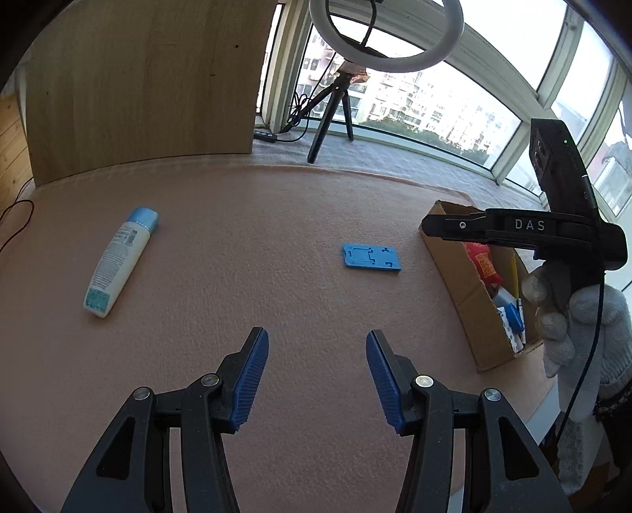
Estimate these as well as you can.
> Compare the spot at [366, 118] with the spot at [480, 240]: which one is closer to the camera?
The spot at [480, 240].
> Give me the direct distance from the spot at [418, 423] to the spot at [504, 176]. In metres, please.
1.102 m.
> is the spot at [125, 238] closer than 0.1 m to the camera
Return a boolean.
False
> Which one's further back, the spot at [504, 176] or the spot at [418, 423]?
The spot at [504, 176].
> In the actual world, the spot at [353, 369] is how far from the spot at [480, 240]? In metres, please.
0.164 m.
